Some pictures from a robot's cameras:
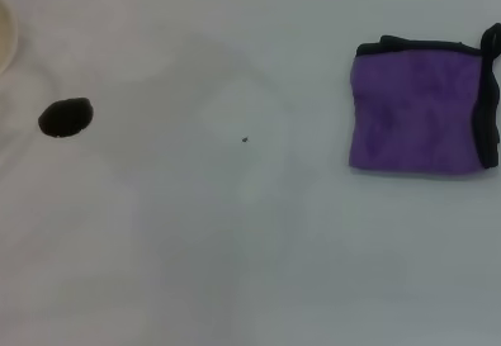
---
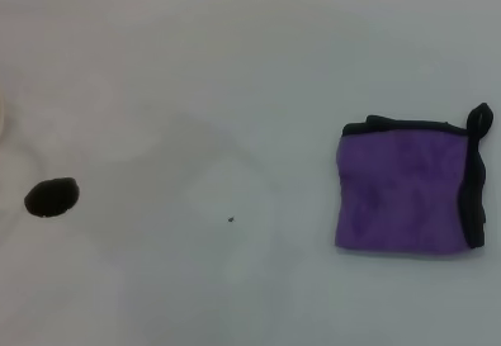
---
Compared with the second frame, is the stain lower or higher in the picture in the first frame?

higher

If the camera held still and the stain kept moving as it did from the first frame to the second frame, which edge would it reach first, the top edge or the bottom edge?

the bottom edge

